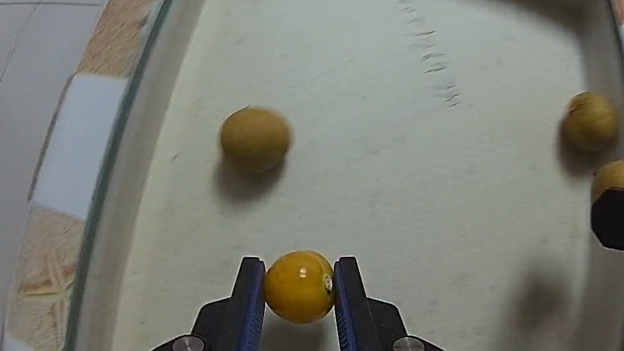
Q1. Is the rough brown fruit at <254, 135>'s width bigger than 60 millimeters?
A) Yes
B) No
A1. B) No

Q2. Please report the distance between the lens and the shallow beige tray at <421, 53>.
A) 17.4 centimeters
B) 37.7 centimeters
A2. A) 17.4 centimeters

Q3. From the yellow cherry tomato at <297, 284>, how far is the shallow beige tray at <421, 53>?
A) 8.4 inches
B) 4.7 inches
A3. B) 4.7 inches

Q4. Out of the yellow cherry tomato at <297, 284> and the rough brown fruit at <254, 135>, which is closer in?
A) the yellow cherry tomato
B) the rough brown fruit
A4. A) the yellow cherry tomato

